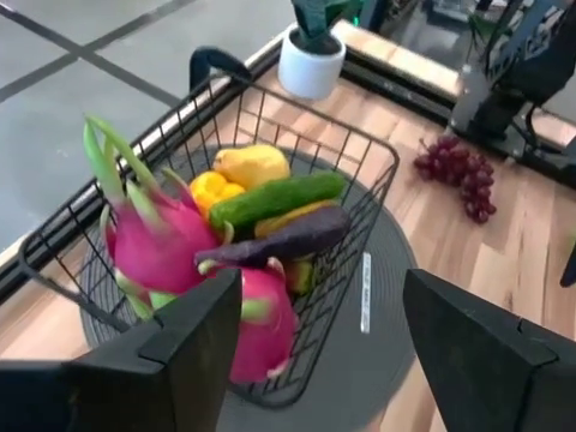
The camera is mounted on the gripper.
How far would the fingers have to move in a straight line to touch the eggplant @ <274, 244>? -> around 231 millimeters
How far forward, along the gripper's axis, is the cucumber @ <274, 199> from the tips of the jaws? -> around 263 millimeters
For the cucumber @ <274, 199>, what's the left/right correction for the gripper? -> left by 31 millimeters
